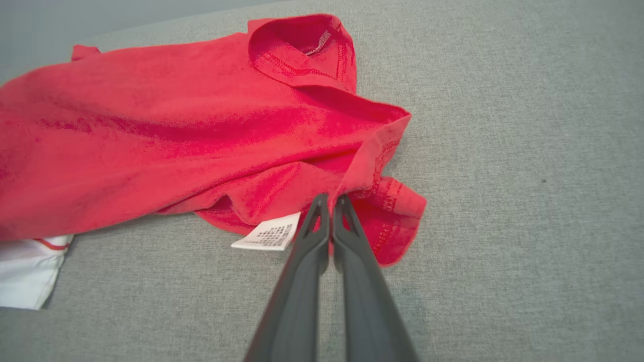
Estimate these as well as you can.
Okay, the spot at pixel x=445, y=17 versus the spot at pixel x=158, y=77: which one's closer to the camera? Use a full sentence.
Between the spot at pixel x=445, y=17 and the spot at pixel x=158, y=77, the one more in the foreground is the spot at pixel x=158, y=77.
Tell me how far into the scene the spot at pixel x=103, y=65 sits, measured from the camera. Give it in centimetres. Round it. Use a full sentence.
Along the camera's viewing axis, the spot at pixel x=103, y=65 is 17 cm out.
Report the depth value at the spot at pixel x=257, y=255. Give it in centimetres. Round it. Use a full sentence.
Measured from the camera, the spot at pixel x=257, y=255 is 17 cm away.
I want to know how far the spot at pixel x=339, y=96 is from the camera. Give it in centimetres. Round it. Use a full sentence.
The distance between the lens and the spot at pixel x=339, y=96 is 18 cm.
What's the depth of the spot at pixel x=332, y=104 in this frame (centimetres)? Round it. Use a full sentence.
The spot at pixel x=332, y=104 is at a depth of 19 cm.
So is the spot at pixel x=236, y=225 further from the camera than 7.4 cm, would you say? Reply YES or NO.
YES
